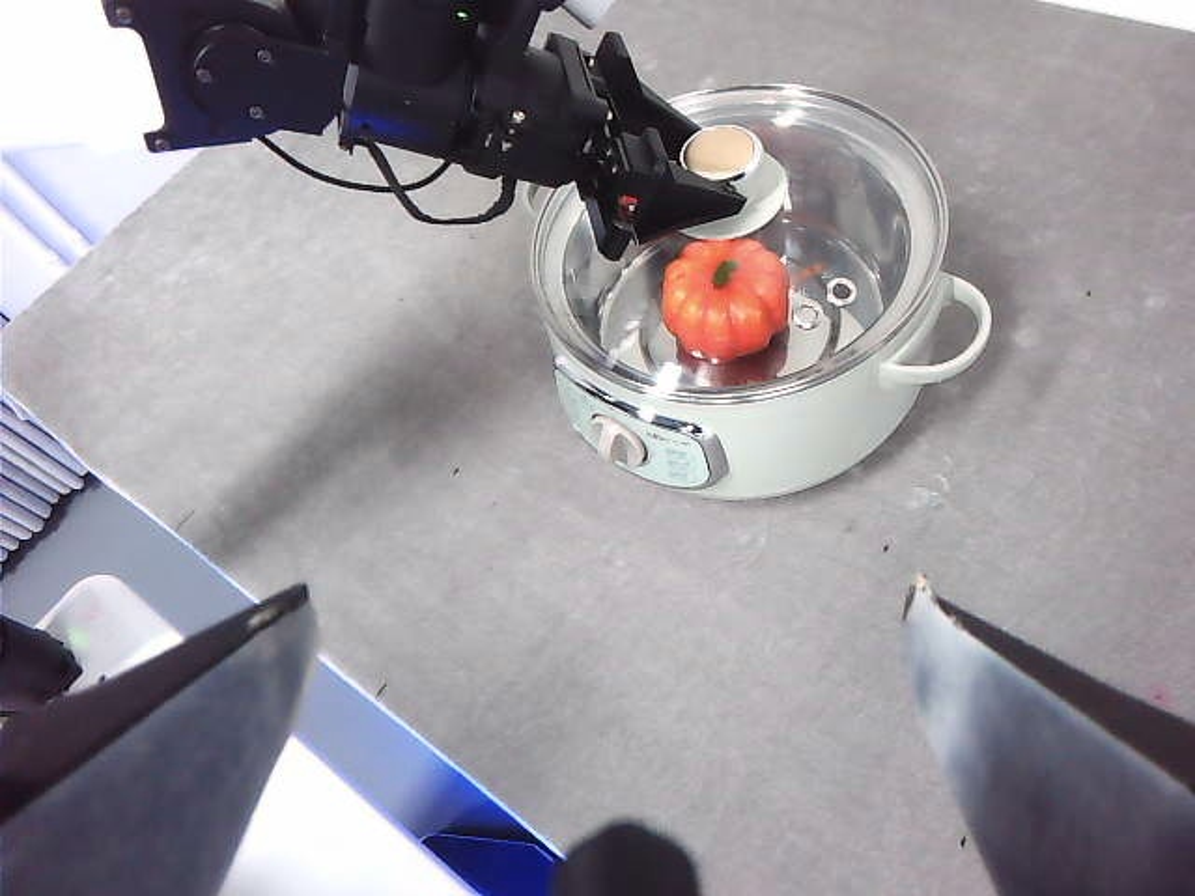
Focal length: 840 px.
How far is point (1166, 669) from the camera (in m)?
0.459
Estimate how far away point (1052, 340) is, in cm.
57.2
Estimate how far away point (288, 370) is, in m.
0.679
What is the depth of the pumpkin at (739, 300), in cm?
50.9
